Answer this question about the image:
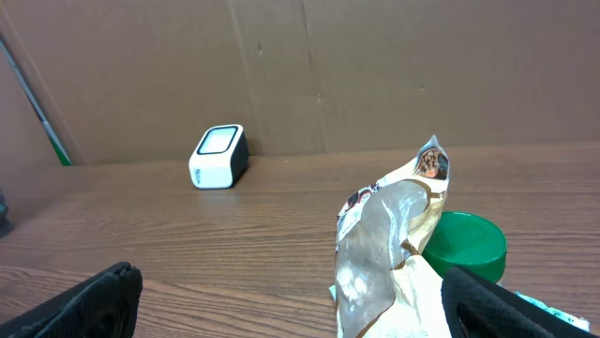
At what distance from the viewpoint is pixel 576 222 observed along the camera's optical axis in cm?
33.8

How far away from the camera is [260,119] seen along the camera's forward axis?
664 mm

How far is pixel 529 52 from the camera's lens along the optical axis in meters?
0.467

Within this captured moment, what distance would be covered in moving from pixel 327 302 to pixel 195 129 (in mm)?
556

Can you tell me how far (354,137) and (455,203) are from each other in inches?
9.93

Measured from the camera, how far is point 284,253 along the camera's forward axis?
38.2cm

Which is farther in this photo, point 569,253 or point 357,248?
point 569,253

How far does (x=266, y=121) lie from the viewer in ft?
2.167

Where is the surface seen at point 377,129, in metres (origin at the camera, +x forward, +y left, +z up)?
(0.594, -0.156, 0.075)

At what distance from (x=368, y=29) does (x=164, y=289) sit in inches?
19.65

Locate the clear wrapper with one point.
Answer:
(381, 245)

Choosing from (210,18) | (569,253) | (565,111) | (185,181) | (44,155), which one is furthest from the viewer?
(44,155)

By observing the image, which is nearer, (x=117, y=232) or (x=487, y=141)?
(x=117, y=232)

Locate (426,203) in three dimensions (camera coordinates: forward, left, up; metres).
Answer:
(0.208, -0.088, -0.024)

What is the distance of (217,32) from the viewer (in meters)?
0.602

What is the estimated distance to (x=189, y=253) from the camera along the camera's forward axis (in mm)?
415

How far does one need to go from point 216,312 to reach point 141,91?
60.6 centimetres

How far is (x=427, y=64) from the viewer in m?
0.516
